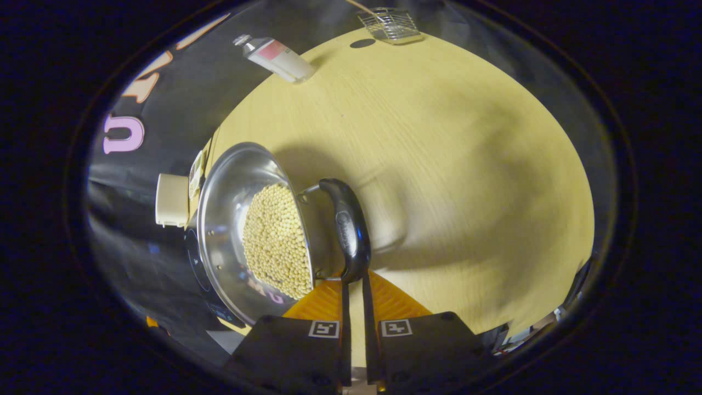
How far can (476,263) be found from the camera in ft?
0.405

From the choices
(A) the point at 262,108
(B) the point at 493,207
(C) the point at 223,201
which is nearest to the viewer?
(B) the point at 493,207

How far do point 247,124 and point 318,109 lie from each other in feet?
0.715

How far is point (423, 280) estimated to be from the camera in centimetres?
14.3

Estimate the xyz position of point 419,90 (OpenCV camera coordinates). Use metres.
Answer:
(0.081, -0.150, 0.159)

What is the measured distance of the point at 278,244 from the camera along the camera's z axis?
0.218 meters

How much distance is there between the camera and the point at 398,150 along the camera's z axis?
0.166 metres

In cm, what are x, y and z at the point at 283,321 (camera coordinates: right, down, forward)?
(-3.3, 6.6, 6.2)

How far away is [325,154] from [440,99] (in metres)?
0.159

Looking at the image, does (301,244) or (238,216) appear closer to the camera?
(301,244)

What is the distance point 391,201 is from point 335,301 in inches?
4.41

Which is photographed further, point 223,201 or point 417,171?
point 223,201

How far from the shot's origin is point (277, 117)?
10.33 inches

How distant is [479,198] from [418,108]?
0.125 m

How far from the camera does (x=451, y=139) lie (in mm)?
144

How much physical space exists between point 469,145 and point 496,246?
113mm

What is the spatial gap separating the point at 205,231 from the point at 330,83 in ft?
1.193

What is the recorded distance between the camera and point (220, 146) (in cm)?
37.4

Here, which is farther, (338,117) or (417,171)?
(338,117)

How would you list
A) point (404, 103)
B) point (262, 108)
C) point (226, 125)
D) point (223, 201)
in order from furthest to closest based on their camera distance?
point (226, 125) > point (262, 108) > point (223, 201) > point (404, 103)

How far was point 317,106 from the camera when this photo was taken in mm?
222

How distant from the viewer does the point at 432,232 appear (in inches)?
5.75

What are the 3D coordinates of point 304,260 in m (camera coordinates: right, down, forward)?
(-0.057, 0.081, 0.196)
